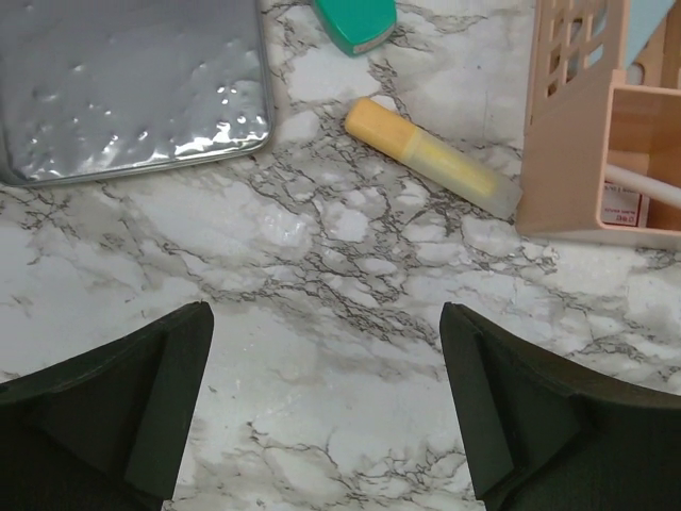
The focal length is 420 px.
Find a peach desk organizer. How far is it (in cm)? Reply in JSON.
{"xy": [590, 119], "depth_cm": 19.2}
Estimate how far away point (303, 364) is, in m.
0.272
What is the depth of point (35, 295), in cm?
27.1
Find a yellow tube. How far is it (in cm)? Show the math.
Pixel: (372, 122)
Edges: (350, 111), (516, 204)
Span in the image = √((516 − 350)² + (204 − 111)²) = 190 px
True span ≈ 11.7 cm
Distance from the camera = focal length × true span ÷ span in the image = 420 × 11.7 ÷ 190 = 25.9 cm
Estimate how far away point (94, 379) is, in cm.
8.0
